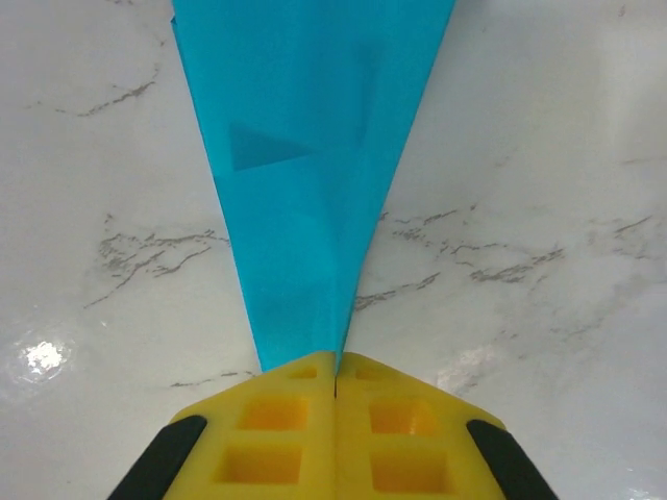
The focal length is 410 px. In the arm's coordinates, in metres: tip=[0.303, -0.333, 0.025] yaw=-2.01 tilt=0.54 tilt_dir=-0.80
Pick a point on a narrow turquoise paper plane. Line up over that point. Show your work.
Narrow turquoise paper plane: pixel (312, 157)
Spot straight below the gripper: (325, 358)
Gap right in the image ≈ -0.004 m
Gap up in the image ≈ 0.053 m
Image right, in the arm's axes = (cos(yaw), sin(yaw)) = (cos(-2.01), sin(-2.01)) = (-0.425, -0.905)
Image up, in the arm's axes = (-sin(yaw), cos(yaw)) = (0.905, -0.425)
Move = gap right × image right + gap up × image up = -0.004 × (-0.425, -0.905) + 0.053 × (0.905, -0.425) = (0.050, -0.019) m
New position = tip + move = (0.303, -0.333) + (0.050, -0.019) = (0.353, -0.352) m
Length of the move = √(0.050² + (-0.019)²) = 0.053 m
Lined up before the move (within 0.02 m)? 0.053 ≥ 0.02, so no
